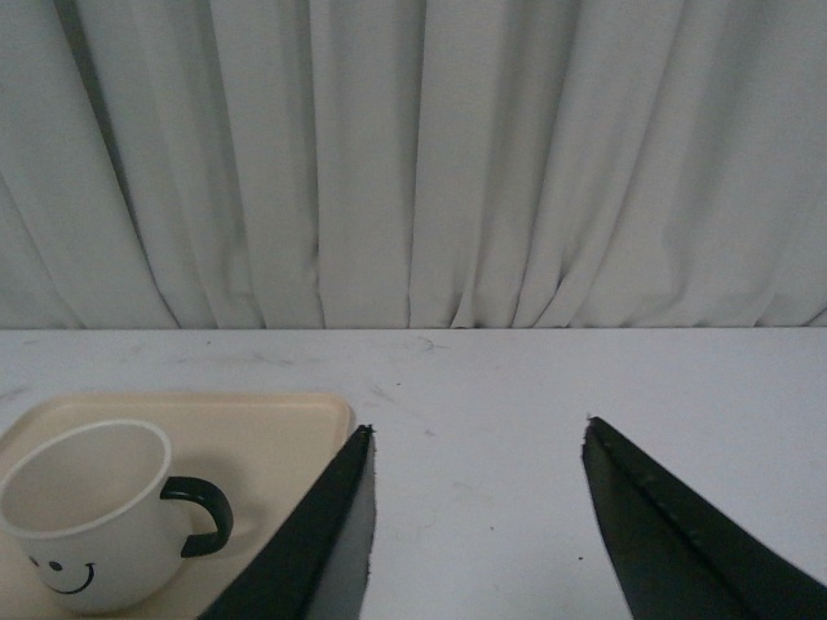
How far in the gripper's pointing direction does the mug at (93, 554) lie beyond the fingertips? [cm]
about 10.2 cm

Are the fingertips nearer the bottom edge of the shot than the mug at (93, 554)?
no

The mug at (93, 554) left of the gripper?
yes

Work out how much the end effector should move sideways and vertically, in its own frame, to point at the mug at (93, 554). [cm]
18.6 cm to the left, 18.7 cm down

